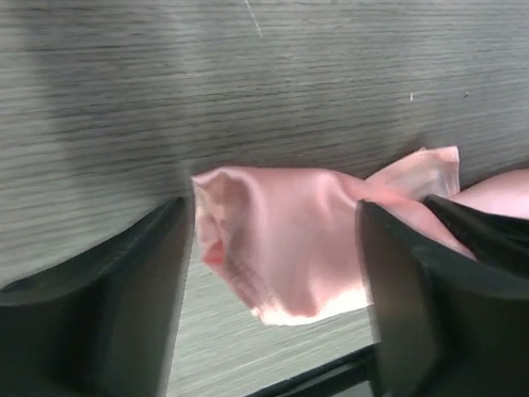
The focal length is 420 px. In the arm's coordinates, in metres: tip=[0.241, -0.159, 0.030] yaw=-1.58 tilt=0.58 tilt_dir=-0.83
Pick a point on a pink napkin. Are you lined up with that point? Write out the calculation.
Pink napkin: at (275, 228)
Going straight down, the gripper lands at: (273, 208)
Error right in the picture ≈ -0.003 m
Error up in the picture ≈ -0.003 m
Picture right, in the arm's axes = (cos(yaw), sin(yaw)) = (cos(-1.58), sin(-1.58)) = (-0.009, -1.000)
Picture up, in the arm's axes = (-sin(yaw), cos(yaw)) = (1.000, -0.009)
Move = error right * picture right + error up * picture up = -0.003 * (-0.009, -1.000) + (-0.003) * (1.000, -0.009) = (-0.003, 0.003) m
New position = tip + move = (0.241, -0.159) + (-0.003, 0.003) = (0.238, -0.156) m
Distance to move = sqrt((-0.003)^2 + 0.003^2) = 0.004 m
Lined up (within 0.02 m)? 0.004 < 0.02, so yes
